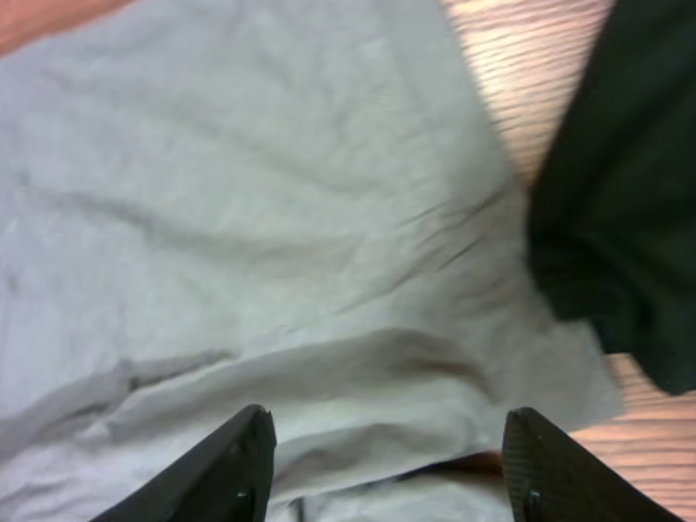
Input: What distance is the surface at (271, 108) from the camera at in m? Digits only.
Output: 0.250
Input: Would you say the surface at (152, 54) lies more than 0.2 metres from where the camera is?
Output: yep
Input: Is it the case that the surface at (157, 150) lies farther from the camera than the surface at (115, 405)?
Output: nope
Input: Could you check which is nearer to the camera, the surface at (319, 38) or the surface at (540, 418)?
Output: surface at (540, 418)
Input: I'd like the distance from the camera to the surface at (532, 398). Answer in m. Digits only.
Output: 0.246
